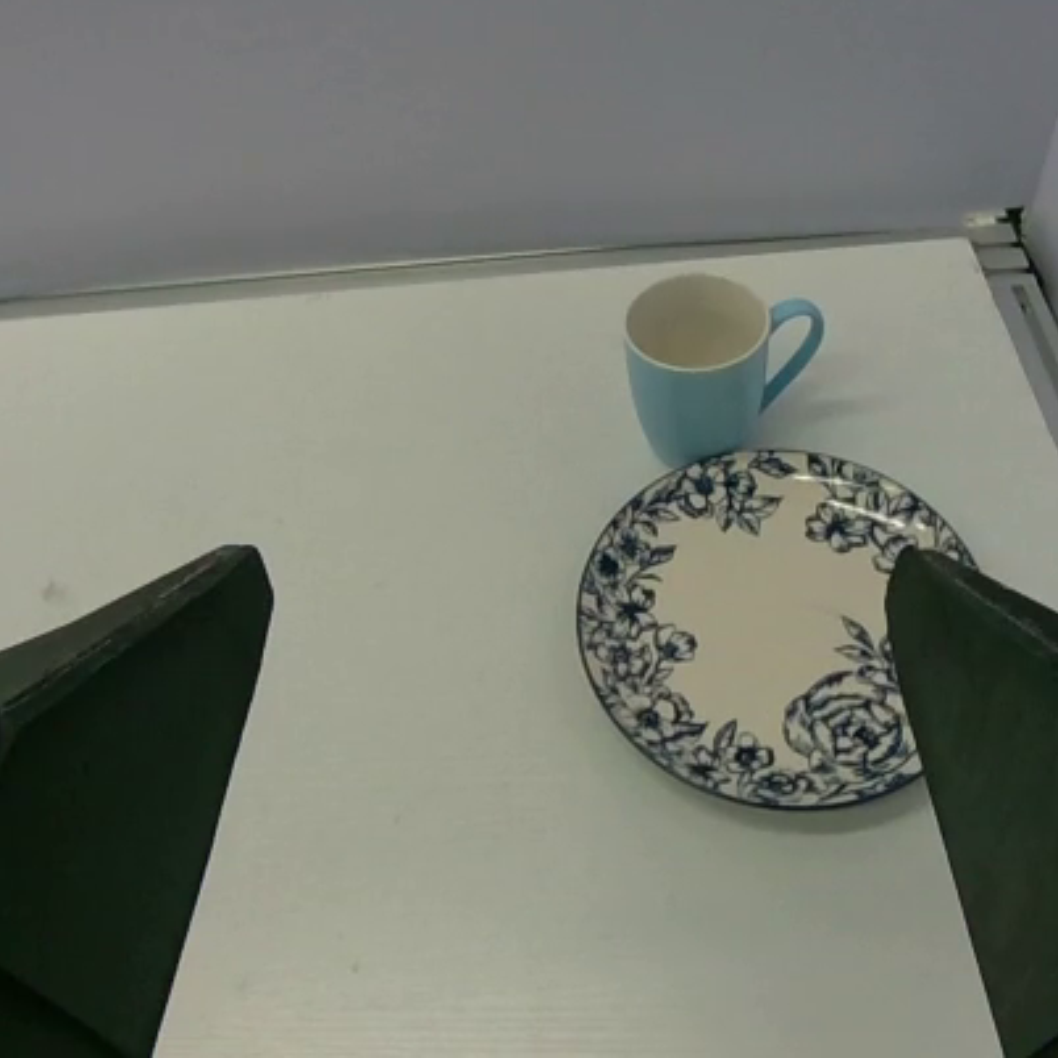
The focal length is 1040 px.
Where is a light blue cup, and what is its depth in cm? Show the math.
Location: (698, 327)
Edges: (725, 280), (725, 451)
Size in pixels = 451 - 280 = 171 px
Physical size ~ 10.0 cm
Depth = focal length * physical size / size in pixels = 1040 * 10.0 / 171 = 60.8 cm
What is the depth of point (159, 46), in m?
0.68
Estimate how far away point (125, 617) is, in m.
0.11
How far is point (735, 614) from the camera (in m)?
0.57
